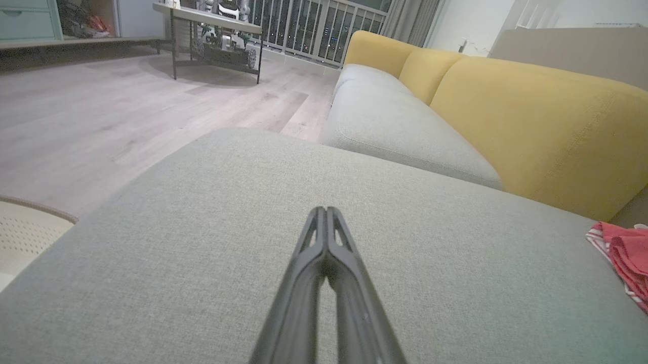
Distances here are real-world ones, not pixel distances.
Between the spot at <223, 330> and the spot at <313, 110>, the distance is 2.0 m.
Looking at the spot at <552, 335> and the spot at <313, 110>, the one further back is the spot at <313, 110>.
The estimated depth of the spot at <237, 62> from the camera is 2.6 m.
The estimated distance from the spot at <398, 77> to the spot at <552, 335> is 2.9 m.
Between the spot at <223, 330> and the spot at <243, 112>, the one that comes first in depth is the spot at <223, 330>.
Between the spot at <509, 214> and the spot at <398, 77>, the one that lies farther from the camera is the spot at <398, 77>.
